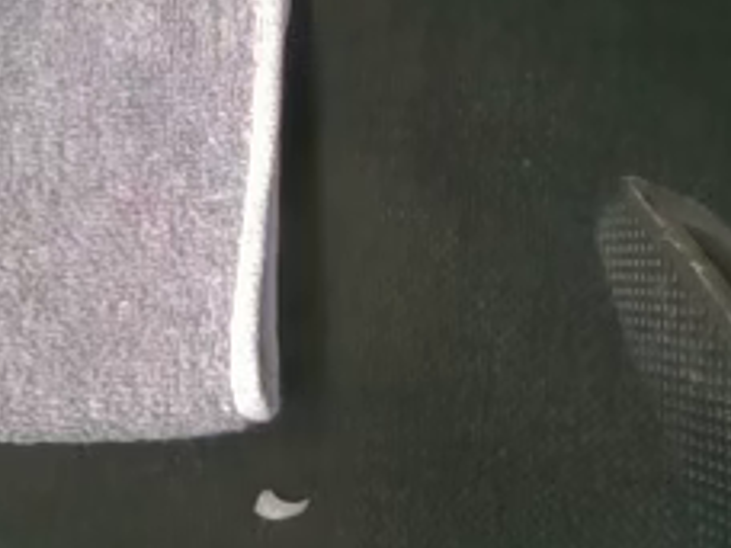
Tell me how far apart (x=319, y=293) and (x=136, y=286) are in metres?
0.039

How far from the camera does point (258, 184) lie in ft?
0.728

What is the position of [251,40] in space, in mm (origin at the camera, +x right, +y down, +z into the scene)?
(-25, -50, 222)

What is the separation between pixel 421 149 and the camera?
0.223 m

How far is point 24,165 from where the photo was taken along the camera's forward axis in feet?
0.736

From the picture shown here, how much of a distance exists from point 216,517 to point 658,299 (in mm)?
132

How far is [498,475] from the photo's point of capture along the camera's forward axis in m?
0.222

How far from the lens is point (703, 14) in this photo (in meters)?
0.220

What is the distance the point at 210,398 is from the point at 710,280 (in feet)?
0.435

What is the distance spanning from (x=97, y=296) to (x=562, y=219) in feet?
0.322

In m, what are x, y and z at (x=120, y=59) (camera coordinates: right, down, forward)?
(-0.054, -0.047, 0.223)

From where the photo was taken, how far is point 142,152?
0.731 ft

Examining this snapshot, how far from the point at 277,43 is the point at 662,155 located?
8.0 centimetres

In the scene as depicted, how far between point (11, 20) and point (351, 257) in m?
0.093

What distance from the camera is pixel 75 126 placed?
8.79 inches

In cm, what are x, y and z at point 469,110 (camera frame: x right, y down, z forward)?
(2.0, -3.4, 22.3)

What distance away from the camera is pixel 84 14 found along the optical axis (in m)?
0.223

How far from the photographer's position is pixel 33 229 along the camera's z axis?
0.736 ft
